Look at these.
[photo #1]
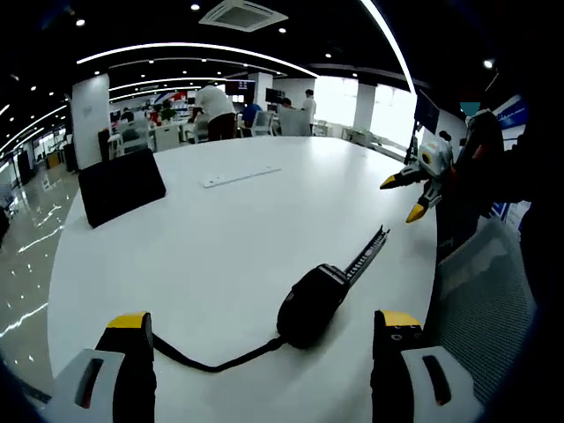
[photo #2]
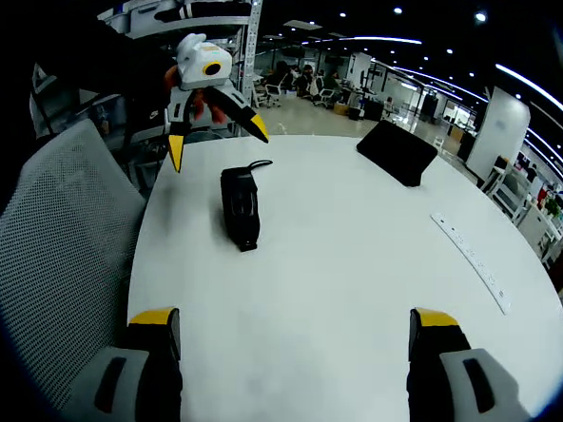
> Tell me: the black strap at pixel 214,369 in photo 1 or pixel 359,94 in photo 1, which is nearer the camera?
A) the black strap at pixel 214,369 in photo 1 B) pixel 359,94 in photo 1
A
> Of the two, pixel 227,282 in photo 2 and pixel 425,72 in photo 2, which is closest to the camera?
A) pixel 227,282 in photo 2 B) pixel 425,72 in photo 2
A
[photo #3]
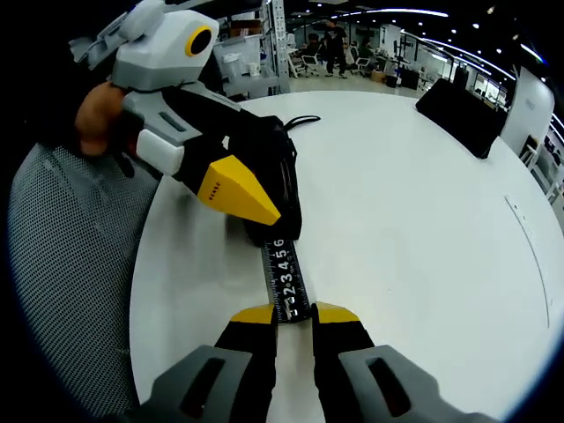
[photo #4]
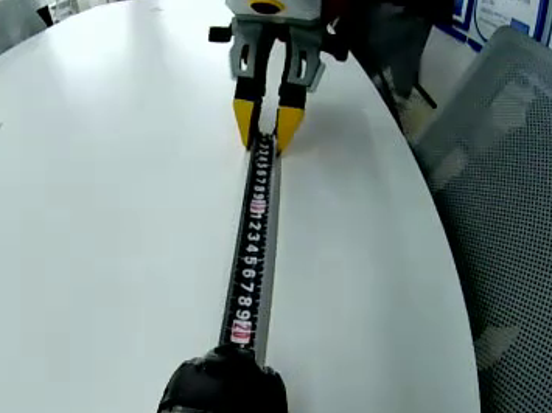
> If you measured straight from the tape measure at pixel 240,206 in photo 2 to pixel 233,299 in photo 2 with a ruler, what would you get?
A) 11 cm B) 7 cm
A
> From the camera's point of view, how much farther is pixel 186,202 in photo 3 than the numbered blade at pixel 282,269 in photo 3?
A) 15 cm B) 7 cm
B
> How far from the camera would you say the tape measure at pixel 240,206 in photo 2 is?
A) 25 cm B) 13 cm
A
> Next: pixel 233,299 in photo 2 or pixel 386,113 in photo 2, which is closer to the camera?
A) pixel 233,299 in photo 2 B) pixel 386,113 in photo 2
A
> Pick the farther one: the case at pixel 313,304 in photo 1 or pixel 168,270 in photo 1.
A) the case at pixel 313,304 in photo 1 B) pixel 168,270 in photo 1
B
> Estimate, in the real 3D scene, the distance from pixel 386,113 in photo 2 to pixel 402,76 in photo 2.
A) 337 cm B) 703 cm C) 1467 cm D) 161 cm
D
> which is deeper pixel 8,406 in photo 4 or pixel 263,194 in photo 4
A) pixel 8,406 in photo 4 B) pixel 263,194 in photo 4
B
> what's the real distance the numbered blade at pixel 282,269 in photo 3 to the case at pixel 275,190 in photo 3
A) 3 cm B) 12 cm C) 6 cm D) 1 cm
C
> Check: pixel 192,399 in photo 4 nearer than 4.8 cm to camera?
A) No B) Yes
A
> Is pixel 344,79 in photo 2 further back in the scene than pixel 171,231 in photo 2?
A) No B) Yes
B
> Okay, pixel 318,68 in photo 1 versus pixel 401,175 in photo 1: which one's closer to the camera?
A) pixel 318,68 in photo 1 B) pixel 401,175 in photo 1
B
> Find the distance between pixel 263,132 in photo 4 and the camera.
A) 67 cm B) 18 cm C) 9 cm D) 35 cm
D
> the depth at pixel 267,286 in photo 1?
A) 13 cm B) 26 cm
B
